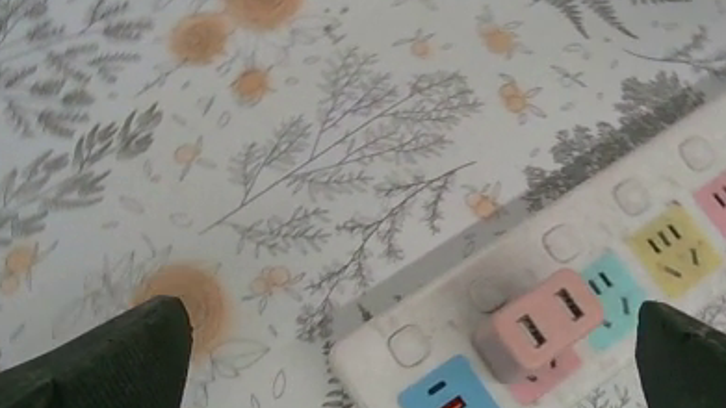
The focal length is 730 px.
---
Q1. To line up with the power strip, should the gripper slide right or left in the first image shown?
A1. right

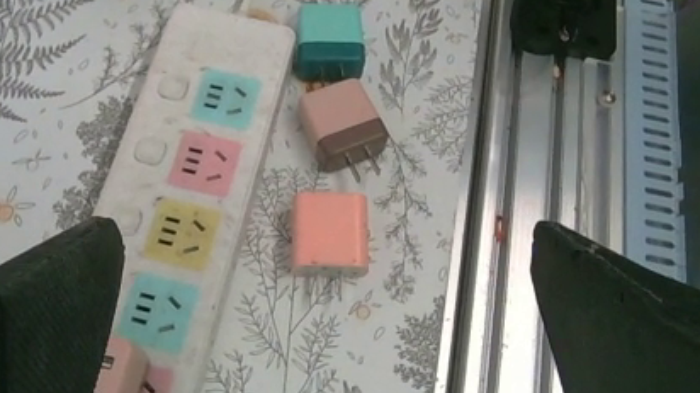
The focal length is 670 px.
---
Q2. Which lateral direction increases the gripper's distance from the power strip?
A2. right

